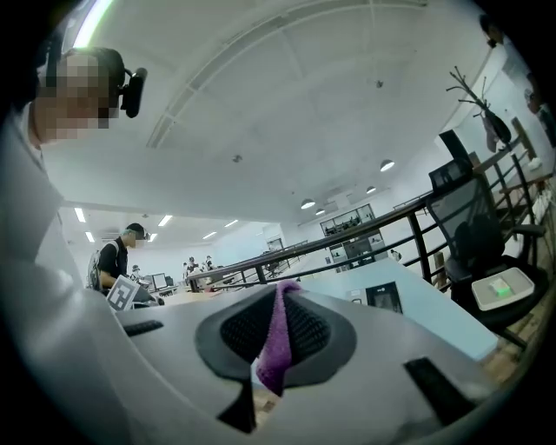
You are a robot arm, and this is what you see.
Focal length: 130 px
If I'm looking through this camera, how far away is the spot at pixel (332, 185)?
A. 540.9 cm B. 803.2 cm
A.
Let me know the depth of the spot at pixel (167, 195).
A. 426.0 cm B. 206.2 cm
B.
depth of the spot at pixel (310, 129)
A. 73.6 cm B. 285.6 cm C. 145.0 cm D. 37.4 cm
B.
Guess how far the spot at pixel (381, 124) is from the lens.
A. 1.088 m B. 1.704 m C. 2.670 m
C.
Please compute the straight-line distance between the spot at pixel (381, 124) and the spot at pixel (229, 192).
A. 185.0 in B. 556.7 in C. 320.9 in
A.
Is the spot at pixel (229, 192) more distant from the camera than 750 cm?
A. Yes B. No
B.
